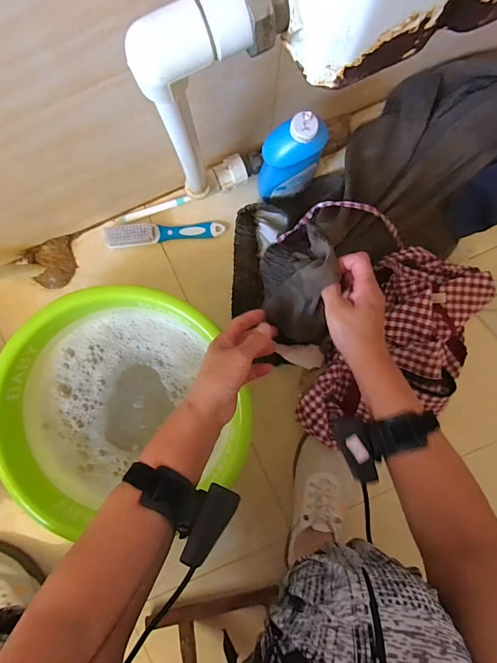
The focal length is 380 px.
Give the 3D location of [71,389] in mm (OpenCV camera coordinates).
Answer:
(-264, 86, 568)

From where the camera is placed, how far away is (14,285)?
0.625 m

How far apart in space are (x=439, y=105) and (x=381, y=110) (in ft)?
0.285

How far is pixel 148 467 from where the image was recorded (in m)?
0.342

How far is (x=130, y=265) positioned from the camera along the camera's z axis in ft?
2.071

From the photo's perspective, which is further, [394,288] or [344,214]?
[394,288]

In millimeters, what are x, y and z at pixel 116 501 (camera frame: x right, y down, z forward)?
(-113, 145, 325)

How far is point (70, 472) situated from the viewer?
565 millimetres

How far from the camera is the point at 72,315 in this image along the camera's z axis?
0.518 metres

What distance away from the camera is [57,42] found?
29.3 centimetres

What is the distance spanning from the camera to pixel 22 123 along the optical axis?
1.164ft

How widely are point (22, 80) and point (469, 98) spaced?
62.2 cm

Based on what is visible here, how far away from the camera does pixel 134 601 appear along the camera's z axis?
29.6cm

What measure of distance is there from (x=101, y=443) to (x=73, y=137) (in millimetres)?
412

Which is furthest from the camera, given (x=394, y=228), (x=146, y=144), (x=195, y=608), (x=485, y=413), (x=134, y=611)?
(x=485, y=413)

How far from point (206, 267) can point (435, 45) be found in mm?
475

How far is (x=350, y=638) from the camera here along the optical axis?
224mm

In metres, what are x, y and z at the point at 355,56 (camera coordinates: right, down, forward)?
(0.067, -0.171, 0.237)

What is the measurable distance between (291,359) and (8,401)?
39.0 centimetres

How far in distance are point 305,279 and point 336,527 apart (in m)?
0.374

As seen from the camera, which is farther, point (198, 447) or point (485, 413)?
point (485, 413)

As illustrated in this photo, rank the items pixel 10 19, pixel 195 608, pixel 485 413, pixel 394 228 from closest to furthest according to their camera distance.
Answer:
1. pixel 10 19
2. pixel 394 228
3. pixel 195 608
4. pixel 485 413

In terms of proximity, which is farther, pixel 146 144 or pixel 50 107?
pixel 146 144
